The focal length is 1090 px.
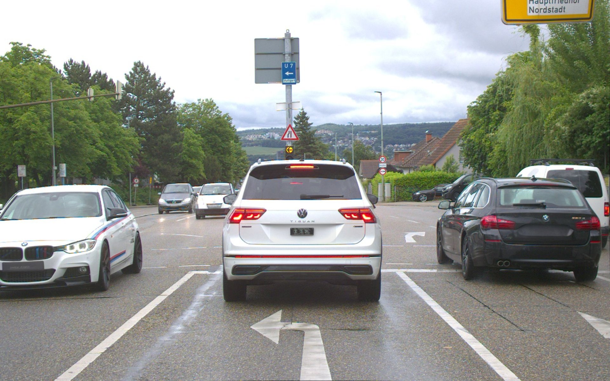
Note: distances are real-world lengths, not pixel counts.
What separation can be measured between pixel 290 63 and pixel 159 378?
4037 cm

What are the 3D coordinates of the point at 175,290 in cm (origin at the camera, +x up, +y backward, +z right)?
(-134, -1414, -165)

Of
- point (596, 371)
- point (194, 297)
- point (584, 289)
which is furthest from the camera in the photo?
point (584, 289)

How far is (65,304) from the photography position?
42.8ft

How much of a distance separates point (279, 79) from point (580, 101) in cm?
1635

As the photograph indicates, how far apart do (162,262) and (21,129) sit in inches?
2228

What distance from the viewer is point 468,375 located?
8.07 m

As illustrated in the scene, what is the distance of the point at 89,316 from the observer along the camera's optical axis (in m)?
11.6

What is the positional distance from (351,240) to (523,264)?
340cm

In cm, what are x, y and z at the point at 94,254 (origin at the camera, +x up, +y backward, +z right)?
(-88, -1434, -275)

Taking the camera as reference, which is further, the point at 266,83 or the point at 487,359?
the point at 266,83

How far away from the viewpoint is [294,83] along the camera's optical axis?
1895 inches

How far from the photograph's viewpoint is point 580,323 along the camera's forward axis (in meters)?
11.0

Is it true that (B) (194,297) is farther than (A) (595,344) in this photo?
Yes

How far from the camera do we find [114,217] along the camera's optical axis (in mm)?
15458

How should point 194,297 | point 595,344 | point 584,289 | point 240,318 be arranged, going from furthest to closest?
point 584,289, point 194,297, point 240,318, point 595,344

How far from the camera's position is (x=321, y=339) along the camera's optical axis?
9804mm

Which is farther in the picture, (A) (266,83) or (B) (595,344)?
(A) (266,83)

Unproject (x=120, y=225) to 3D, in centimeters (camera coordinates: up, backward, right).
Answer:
(-54, -1530, -257)

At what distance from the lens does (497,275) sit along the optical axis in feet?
52.6

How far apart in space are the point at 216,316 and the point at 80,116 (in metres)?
68.7

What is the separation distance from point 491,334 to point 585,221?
4418 mm

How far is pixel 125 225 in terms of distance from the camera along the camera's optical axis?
15.5 metres
